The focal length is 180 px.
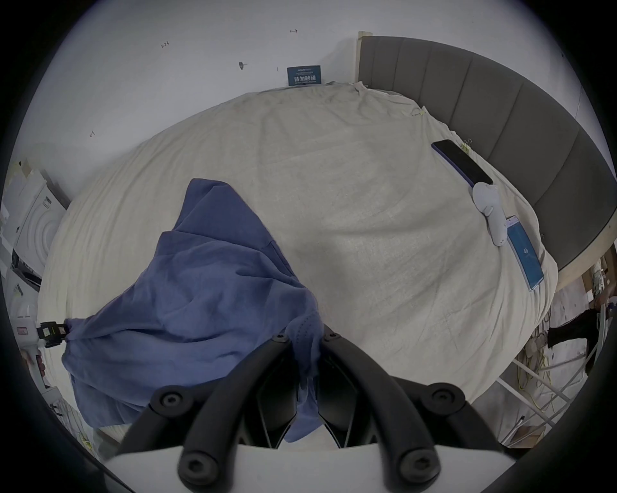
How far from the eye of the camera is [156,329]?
151 mm

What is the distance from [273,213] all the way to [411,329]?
0.735 feet

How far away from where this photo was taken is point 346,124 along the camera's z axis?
0.37m

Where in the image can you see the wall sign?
(303, 75)

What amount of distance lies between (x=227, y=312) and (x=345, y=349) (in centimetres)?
13.4

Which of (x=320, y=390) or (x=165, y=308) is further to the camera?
(x=165, y=308)

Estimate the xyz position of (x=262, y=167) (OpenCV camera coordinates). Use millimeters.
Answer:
(-82, -140, 297)

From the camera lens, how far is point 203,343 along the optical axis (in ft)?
0.50

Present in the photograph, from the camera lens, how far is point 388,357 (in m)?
0.15

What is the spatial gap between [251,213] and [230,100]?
825mm

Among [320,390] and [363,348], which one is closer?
[320,390]

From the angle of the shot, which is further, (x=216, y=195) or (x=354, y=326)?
(x=216, y=195)

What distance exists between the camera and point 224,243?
191mm

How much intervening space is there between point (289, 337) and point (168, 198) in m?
0.35

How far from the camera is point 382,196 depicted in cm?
25.2

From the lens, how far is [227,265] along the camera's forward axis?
0.18 meters

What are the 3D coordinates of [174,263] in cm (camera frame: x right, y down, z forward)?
(-15.8, 1.9, 17.7)

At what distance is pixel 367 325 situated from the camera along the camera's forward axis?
17.3 cm
